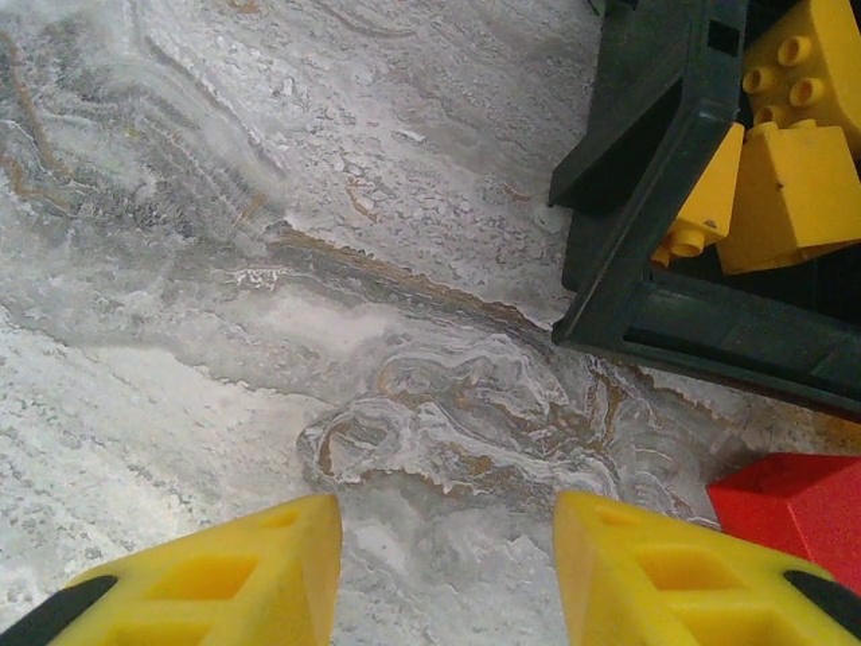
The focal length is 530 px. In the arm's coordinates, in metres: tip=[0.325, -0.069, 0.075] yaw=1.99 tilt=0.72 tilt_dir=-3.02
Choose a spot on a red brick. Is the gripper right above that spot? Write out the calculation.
Red brick: pixel (794, 506)
Where the gripper would land: (391, 495)
Offset right in the picture ~ 0.107 m
Offset up in the picture ~ -0.004 m
Picture right, in the arm's axes = (cos(yaw), sin(yaw)) = (cos(1.99), sin(1.99)) = (-0.407, 0.913)
Picture up, in the arm's axes = (-sin(yaw), cos(yaw)) = (-0.913, -0.407)
Move = offset right * picture right + offset up * picture up = 0.107 * (-0.407, 0.913) + (-0.004) * (-0.913, -0.407) = (-0.040, 0.099) m
Target = tip + move = (0.325, -0.069) + (-0.040, 0.099) = (0.285, 0.030) m
Distance to move = sqrt((-0.040)**2 + 0.099**2) = 0.107 m
Lined up (within 0.02 m)? 0.107 >= 0.02, so no
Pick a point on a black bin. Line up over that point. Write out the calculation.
Black bin: pixel (646, 203)
Where the gripper would land: (391, 495)
Offset right in the picture ~ 0.045 m
Offset up in the picture ~ 0.064 m
Picture right, in the arm's axes = (cos(yaw), sin(yaw)) = (cos(1.99), sin(1.99)) = (-0.407, 0.913)
Picture up, in the arm's axes = (-sin(yaw), cos(yaw)) = (-0.913, -0.407)
Move = offset right * picture right + offset up * picture up = 0.045 * (-0.407, 0.913) + 0.064 * (-0.913, -0.407) = (-0.077, 0.015) m
Target = tip + move = (0.325, -0.069) + (-0.077, 0.015) = (0.248, -0.054) m
Distance to move = sqrt((-0.077)**2 + 0.015**2) = 0.078 m
Lined up before the move (within 0.02 m)? 0.078 >= 0.02, so no
